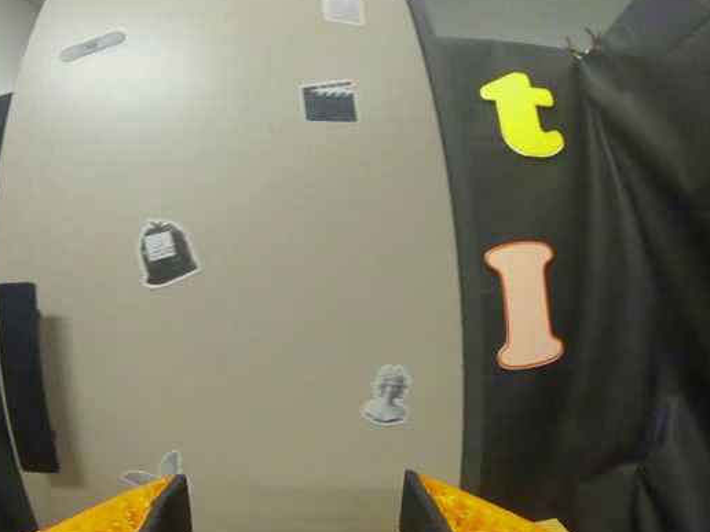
### Guess how far the cabinet door near 238,341 is from the lens. Use m. Just the number.
0.291

### Please tell me the depth of the spot at 112,169 as seen from the camera. Use m. Just the number.
0.277

### Which one's further back, the spot at 661,209 or the spot at 329,235?
spot at 661,209

### Tell me how far into the scene the spot at 381,178 sits, measured from the camera. Use m. Just the number.
0.343

### In three-dimensional space, how far apart are the spot at 43,264 and the cabinet door near 238,341, in m? Just the number.
0.156

### From the spot at 112,169, how far is the spot at 381,178, in m? Just the number.
0.206

### How far off is the spot at 512,223 from whoever took this picture, in m? Just the number.
0.928

